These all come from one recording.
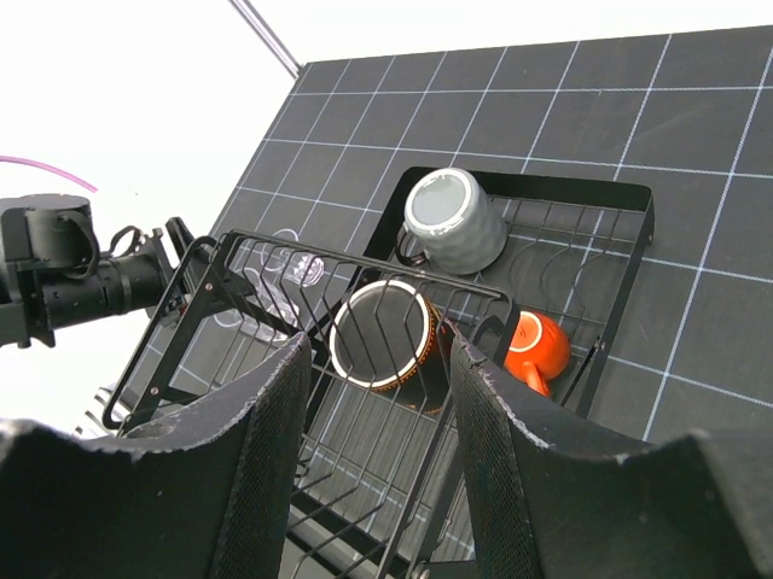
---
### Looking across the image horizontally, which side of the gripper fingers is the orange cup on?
Right.

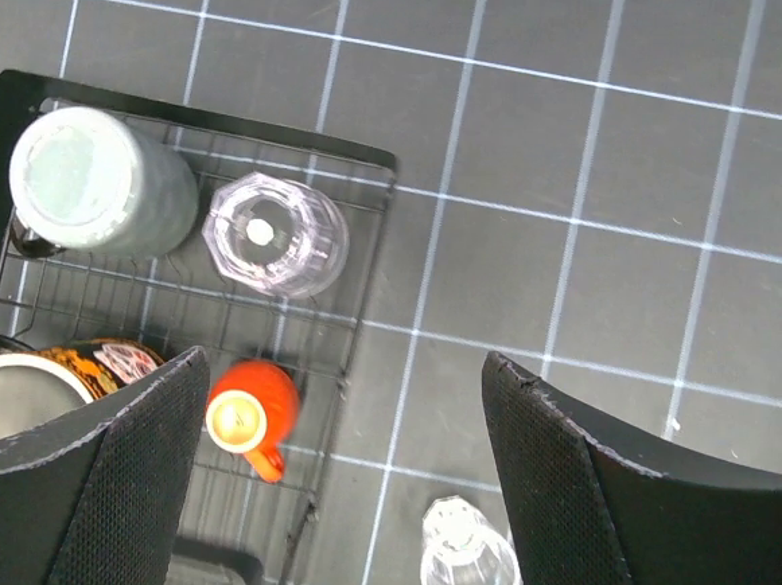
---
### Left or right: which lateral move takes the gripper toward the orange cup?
Left.

